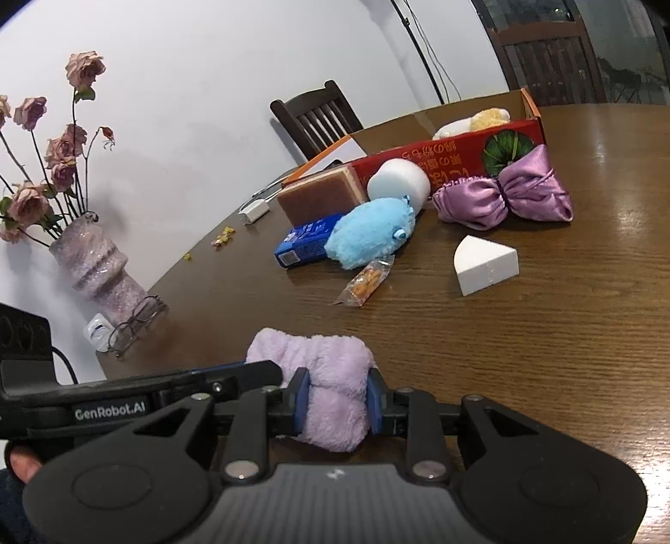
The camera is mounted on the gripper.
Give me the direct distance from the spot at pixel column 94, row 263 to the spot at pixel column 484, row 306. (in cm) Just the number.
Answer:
63.6
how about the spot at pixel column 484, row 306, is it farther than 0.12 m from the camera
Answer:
Yep.
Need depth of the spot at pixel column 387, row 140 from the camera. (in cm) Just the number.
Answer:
53.4
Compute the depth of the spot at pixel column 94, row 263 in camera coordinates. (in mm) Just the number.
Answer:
486
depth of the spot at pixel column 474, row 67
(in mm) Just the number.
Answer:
1455
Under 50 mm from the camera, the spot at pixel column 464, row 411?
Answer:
Nope.
